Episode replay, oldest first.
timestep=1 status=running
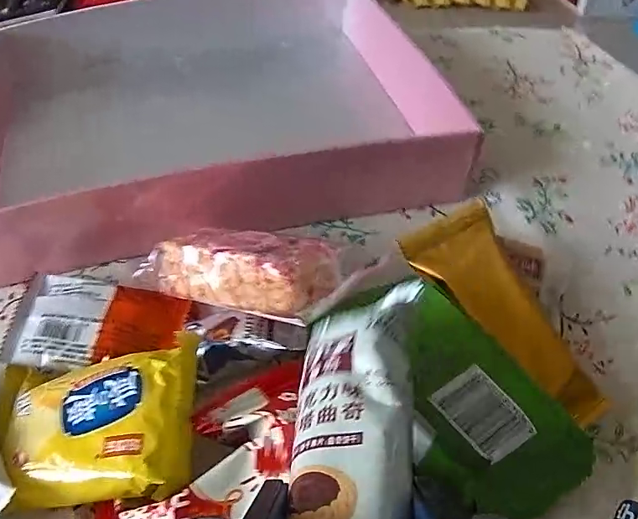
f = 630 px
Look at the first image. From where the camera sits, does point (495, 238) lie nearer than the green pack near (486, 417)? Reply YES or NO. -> NO
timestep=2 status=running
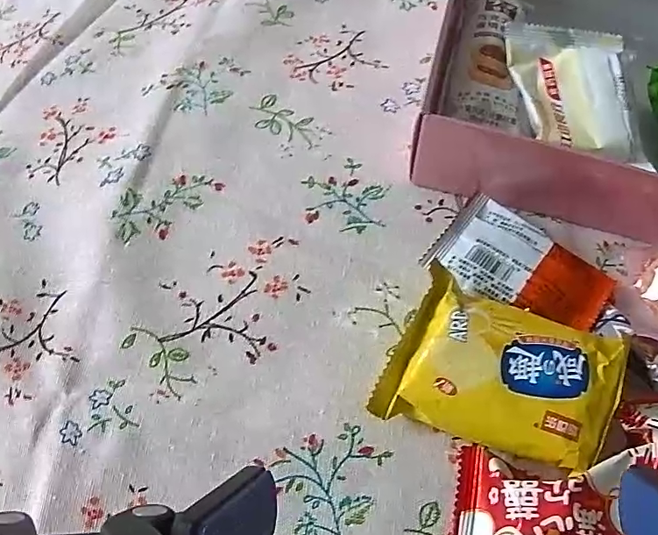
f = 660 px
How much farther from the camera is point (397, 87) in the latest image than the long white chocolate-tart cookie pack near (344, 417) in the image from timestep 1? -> 7.7 inches
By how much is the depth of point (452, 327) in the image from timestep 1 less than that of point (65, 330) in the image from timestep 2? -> 1.9 inches
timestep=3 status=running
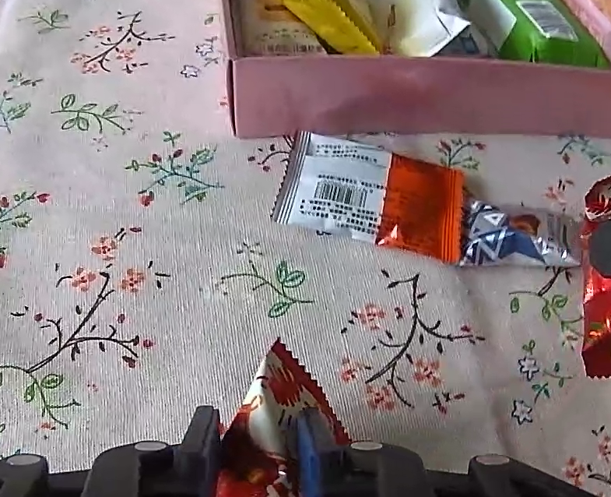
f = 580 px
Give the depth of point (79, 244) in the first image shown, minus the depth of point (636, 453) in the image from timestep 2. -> 2.6 inches
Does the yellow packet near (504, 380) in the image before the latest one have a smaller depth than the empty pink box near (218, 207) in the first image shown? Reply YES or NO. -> YES
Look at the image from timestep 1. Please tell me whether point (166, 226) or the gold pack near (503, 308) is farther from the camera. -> point (166, 226)
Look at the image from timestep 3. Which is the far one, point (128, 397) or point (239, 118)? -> point (239, 118)
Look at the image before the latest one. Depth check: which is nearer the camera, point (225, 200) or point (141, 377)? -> point (141, 377)
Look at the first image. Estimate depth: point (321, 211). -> approximately 11.9 inches
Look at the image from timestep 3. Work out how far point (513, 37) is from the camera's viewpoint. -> approximately 10.6 inches
